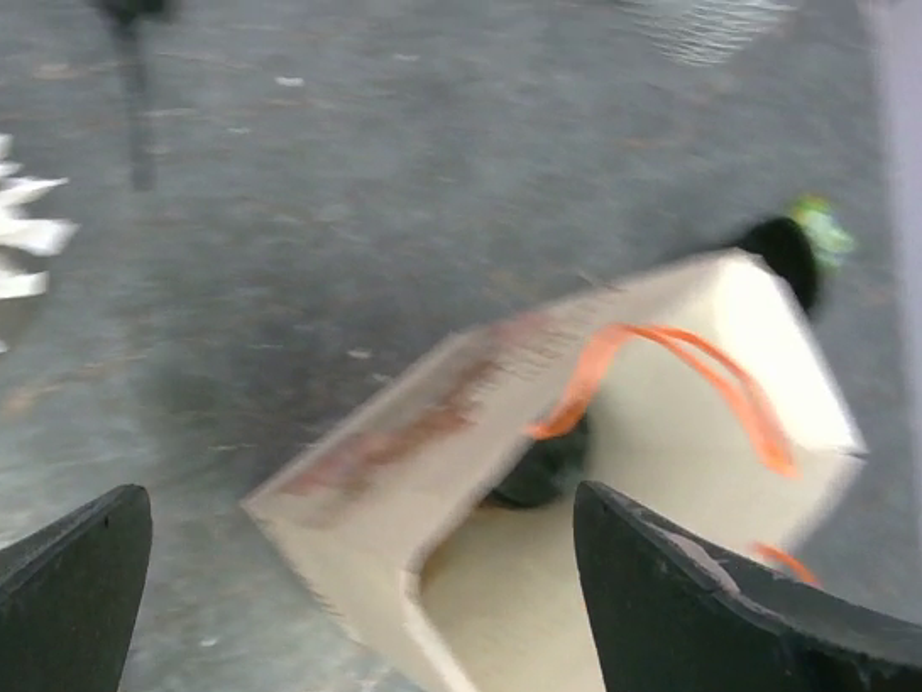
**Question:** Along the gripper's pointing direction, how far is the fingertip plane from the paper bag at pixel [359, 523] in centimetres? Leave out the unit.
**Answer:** 8.3

